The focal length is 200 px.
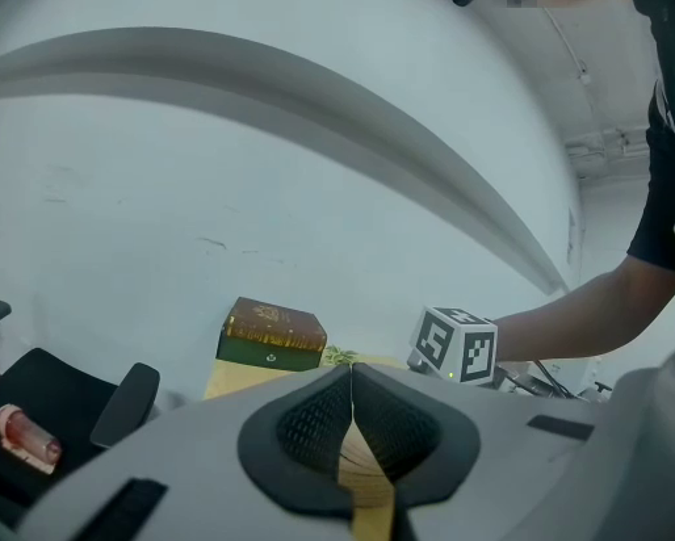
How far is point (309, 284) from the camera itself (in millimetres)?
586

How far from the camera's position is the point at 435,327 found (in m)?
0.205

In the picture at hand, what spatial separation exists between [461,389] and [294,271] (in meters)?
0.530

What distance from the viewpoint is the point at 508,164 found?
664mm

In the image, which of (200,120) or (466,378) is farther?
(200,120)

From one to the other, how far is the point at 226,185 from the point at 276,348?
433 millimetres

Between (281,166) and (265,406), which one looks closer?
(265,406)

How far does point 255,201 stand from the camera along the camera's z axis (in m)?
0.503

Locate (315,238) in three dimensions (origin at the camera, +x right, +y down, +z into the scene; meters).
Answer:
(-0.064, -0.094, 0.575)

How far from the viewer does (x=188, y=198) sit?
0.440 meters

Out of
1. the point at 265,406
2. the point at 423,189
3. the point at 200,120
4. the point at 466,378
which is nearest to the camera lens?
the point at 265,406

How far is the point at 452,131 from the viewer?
516mm

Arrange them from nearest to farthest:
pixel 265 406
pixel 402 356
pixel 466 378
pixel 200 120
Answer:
pixel 265 406
pixel 466 378
pixel 200 120
pixel 402 356

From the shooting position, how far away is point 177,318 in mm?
465

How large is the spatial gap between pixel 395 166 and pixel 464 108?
1.213 feet

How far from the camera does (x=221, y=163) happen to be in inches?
17.88

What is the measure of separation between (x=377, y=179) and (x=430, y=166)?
235 millimetres

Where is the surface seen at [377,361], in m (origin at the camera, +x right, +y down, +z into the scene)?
(0.139, 0.323, 0.653)

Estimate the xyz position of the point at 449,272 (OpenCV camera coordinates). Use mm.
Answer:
(486, 9, 787)

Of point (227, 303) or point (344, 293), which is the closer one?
point (227, 303)

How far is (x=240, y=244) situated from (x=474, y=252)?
98.0 centimetres

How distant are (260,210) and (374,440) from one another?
546mm

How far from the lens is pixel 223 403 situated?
65mm
